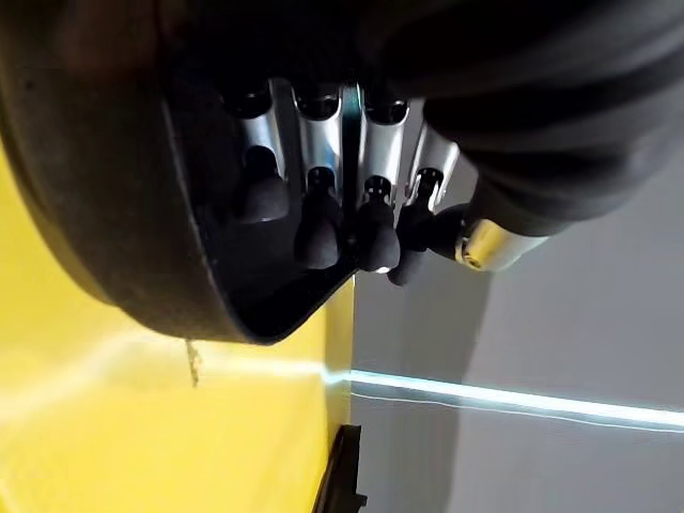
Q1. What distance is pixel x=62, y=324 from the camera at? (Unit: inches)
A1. It's roughly 3.7 in from the lens.

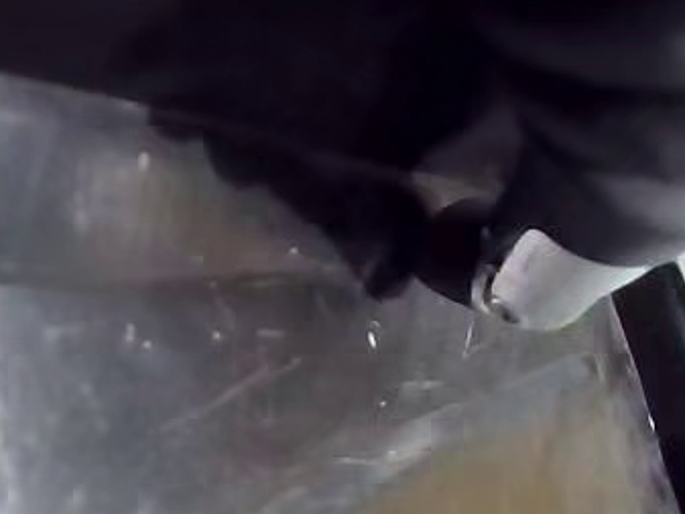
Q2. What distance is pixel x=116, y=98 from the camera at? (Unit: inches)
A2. It's roughly 3.1 in from the lens.

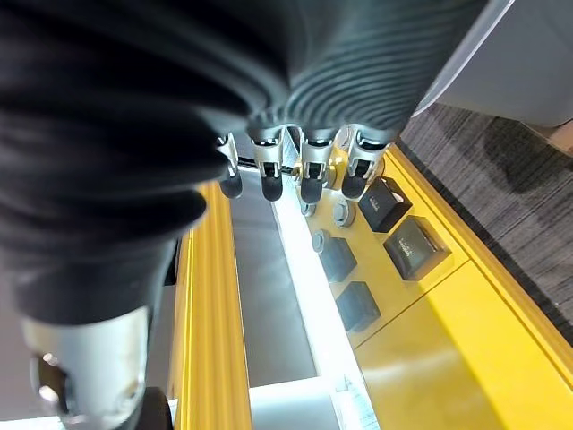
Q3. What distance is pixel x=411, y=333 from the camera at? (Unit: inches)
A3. It's roughly 24.9 in from the lens.

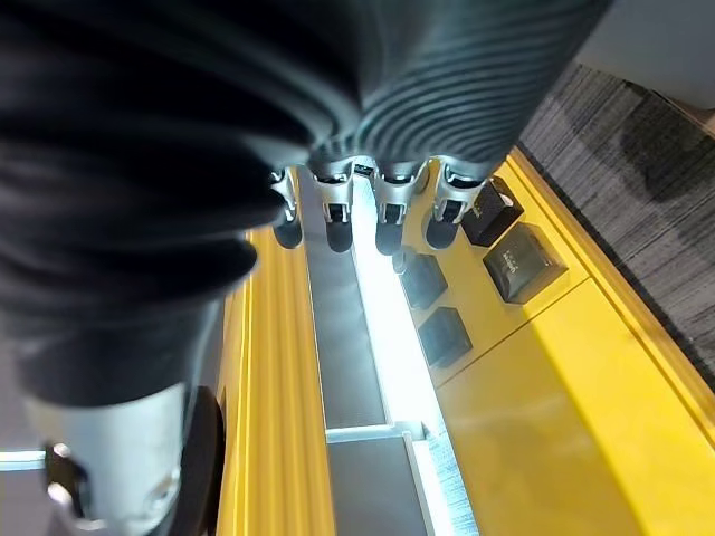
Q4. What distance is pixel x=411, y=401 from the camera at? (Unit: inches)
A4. It's roughly 46.2 in from the lens.

